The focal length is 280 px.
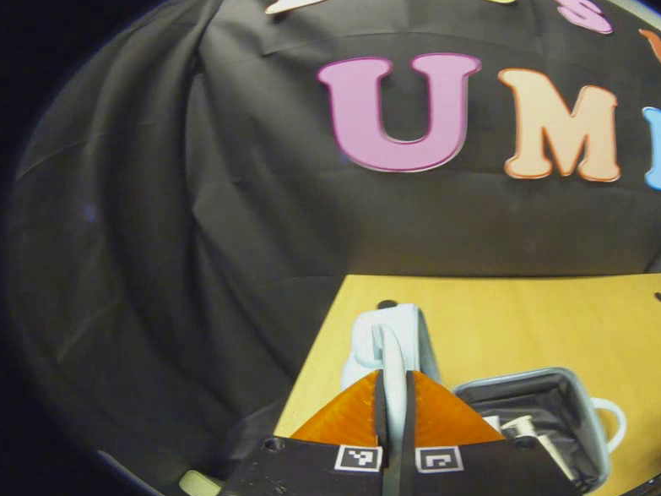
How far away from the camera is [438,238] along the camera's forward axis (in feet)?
1.98

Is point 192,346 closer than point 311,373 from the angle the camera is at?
No

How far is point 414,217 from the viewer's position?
590 mm

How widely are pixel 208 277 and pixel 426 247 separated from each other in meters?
0.62

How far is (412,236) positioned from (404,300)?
0.18 metres

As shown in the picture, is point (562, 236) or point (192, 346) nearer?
point (562, 236)

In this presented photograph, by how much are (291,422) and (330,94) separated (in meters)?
0.70

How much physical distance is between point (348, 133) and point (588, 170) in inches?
22.08

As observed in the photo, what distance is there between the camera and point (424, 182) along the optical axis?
0.53 m

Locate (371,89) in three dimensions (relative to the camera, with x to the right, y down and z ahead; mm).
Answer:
(58, -356, 449)

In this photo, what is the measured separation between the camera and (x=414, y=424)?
0.245 ft

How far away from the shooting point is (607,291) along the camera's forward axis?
422 millimetres

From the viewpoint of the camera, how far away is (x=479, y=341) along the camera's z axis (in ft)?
1.47

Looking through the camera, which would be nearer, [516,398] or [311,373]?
[516,398]

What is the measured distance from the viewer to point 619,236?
0.42 meters

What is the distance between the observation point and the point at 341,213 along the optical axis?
2.095 ft

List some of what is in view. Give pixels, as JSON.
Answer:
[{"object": "lid handle", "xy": [391, 349]}, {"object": "pump bottle", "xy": [555, 455]}]

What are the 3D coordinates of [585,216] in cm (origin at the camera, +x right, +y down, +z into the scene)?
(61.1, -10.3, 43.9)
